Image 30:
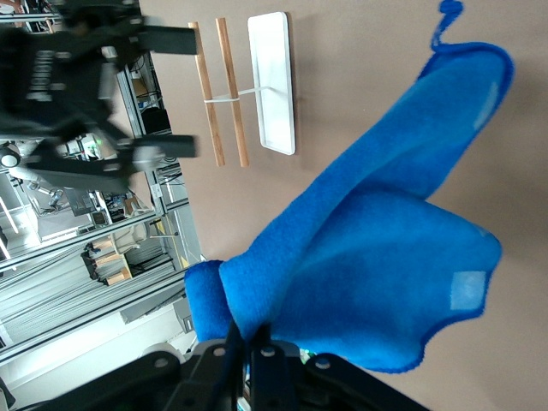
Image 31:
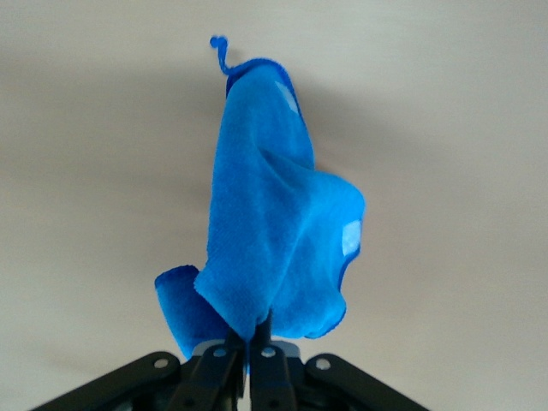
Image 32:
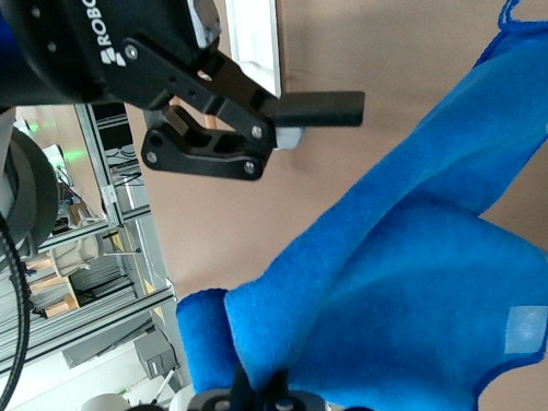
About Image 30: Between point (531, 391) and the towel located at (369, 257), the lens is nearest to the towel located at (369, 257).
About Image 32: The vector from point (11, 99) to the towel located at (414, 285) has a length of 9 inches.
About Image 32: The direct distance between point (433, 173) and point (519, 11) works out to 10 inches.
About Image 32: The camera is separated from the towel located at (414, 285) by 7 inches.
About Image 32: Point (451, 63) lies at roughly 15 inches from the camera.
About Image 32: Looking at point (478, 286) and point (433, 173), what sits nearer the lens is point (433, 173).
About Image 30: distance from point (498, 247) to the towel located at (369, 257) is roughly 3 inches
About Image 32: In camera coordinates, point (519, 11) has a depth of 12 inches.
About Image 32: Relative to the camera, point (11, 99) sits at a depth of 9 inches.
